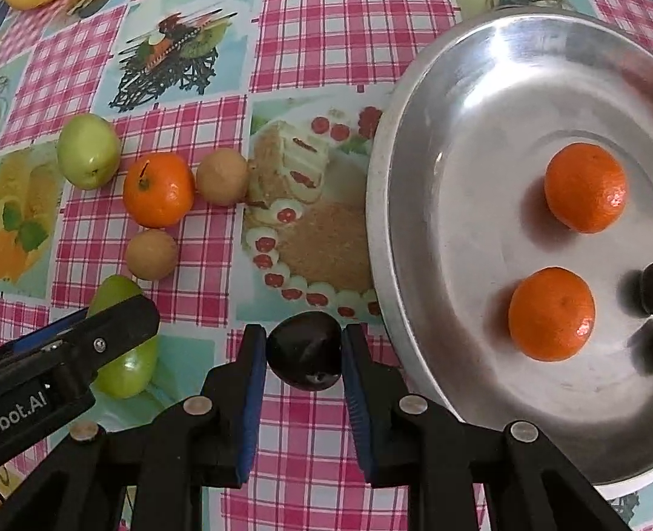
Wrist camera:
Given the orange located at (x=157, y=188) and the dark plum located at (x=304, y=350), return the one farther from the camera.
The orange
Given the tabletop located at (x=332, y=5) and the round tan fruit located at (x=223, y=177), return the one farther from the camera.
The tabletop
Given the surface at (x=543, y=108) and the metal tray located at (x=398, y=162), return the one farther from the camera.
The surface at (x=543, y=108)
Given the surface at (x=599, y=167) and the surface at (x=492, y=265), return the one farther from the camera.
The surface at (x=492, y=265)
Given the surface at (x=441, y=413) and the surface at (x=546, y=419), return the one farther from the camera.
The surface at (x=546, y=419)
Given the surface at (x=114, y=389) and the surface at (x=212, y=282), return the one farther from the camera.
The surface at (x=212, y=282)
